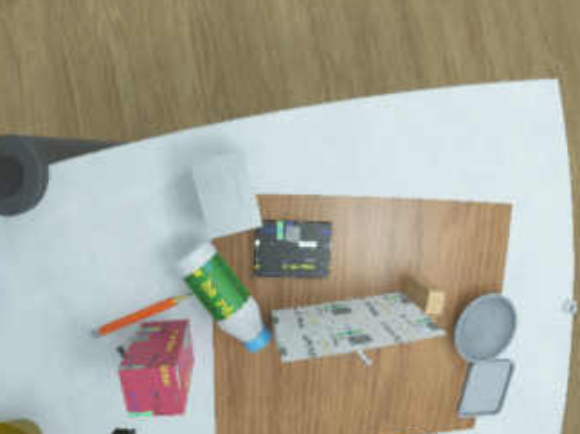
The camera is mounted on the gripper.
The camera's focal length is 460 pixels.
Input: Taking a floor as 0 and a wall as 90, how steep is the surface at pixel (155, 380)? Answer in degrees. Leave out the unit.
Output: 0
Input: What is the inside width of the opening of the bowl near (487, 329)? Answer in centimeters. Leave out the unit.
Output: 8
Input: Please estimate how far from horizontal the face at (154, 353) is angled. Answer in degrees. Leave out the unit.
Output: 90
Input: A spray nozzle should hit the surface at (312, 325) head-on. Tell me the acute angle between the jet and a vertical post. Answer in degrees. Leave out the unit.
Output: 90
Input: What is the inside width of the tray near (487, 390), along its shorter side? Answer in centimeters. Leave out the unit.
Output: 7
